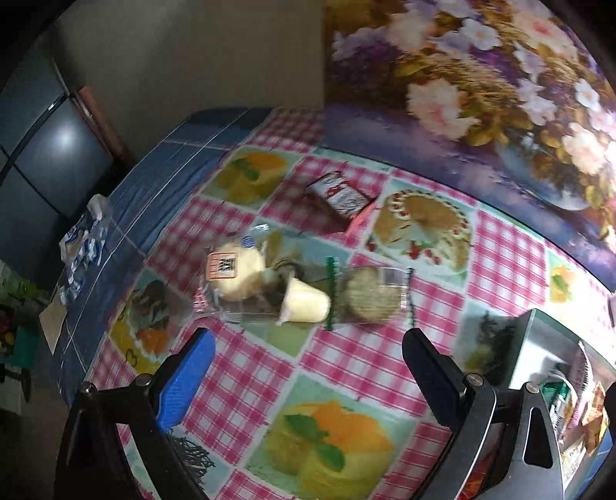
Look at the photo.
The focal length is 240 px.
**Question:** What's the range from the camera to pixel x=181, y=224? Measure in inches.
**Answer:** 11.5 inches

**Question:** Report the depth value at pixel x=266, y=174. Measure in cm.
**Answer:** 30.7 centimeters

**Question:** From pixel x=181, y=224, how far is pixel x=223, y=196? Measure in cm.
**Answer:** 7.2 centimeters

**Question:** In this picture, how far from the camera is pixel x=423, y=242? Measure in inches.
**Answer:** 8.9 inches

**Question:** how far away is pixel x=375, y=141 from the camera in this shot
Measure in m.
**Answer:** 0.269 meters

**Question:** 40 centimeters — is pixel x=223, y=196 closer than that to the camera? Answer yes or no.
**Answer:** Yes

